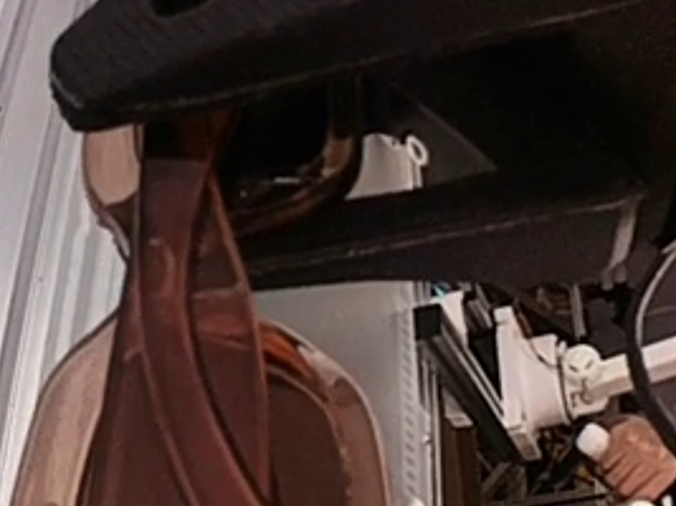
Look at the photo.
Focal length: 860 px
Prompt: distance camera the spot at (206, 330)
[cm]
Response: 9.4 cm, roughly.

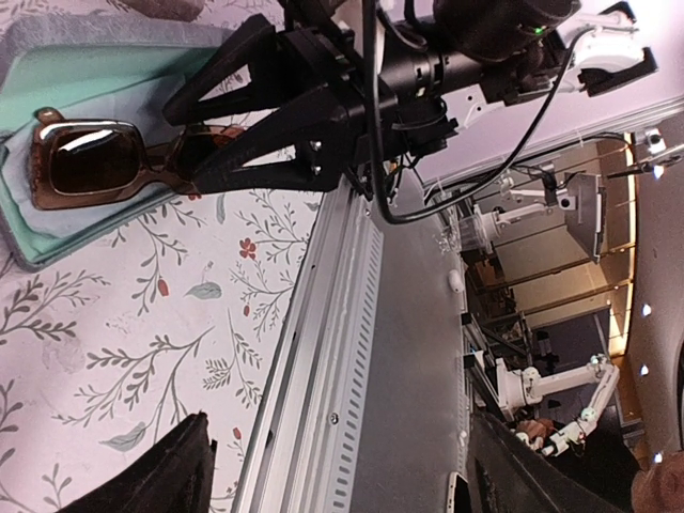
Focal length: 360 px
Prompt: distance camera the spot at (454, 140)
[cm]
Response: 73.0 cm, roughly.

